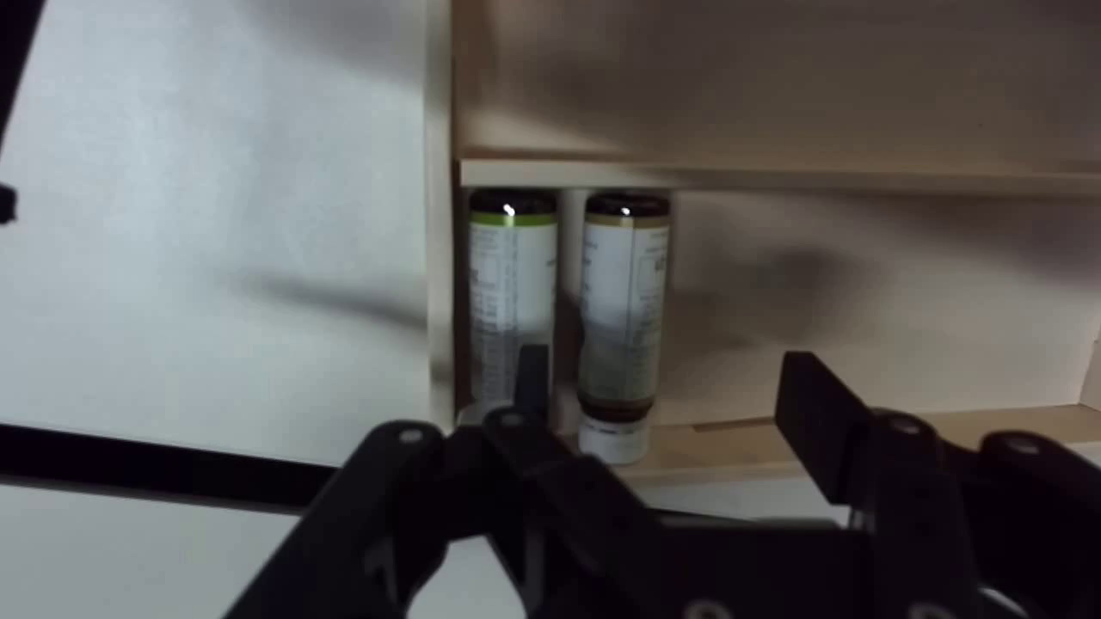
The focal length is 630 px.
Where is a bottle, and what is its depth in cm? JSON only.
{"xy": [624, 259], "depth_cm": 17.3}
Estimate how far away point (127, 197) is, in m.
0.16
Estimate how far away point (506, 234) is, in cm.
16.5
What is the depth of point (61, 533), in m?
0.18
